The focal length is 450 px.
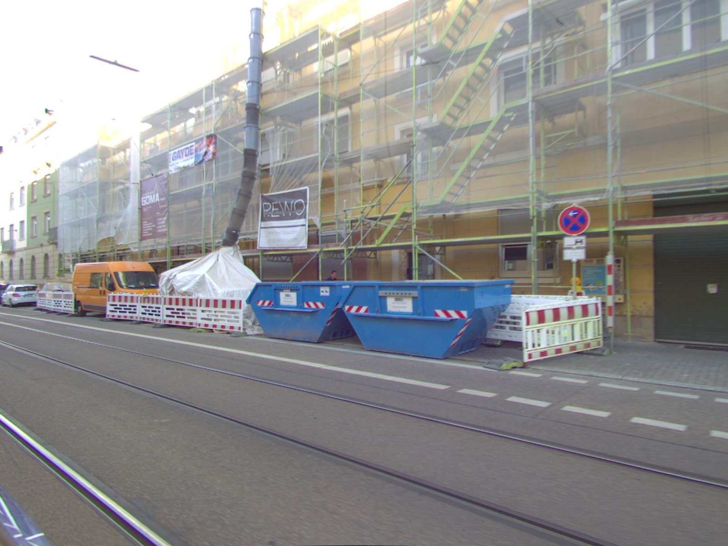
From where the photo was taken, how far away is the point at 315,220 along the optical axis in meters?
17.2

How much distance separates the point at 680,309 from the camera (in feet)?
32.9

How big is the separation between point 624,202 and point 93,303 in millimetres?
20088

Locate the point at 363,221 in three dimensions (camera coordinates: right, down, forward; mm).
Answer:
(-34, -1698, 15436)

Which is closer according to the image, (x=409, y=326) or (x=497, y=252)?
(x=409, y=326)

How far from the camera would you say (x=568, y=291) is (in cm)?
1138

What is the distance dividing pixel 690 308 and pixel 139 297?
16837 mm

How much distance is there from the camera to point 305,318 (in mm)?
11560

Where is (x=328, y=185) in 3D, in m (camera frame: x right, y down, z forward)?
(-1.32, -3.15, 16.78)

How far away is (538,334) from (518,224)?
3630 millimetres

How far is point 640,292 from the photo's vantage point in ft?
34.1

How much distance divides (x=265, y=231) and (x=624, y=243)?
36.4 feet

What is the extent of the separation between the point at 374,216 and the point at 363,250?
3.59 ft

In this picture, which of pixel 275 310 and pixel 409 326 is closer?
pixel 409 326

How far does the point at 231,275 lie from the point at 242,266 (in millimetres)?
565

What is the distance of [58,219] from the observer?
3670 cm

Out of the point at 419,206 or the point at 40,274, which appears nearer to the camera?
the point at 419,206

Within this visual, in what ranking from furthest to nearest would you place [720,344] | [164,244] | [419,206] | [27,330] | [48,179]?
[48,179] → [164,244] → [27,330] → [419,206] → [720,344]

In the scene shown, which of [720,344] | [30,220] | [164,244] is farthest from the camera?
[30,220]

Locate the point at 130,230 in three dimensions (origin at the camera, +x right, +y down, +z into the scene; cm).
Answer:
(-1430, -257, 2762)

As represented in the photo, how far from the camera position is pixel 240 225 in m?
15.9

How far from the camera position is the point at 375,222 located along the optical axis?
13.9 metres

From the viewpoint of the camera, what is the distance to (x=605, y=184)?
10.9 meters
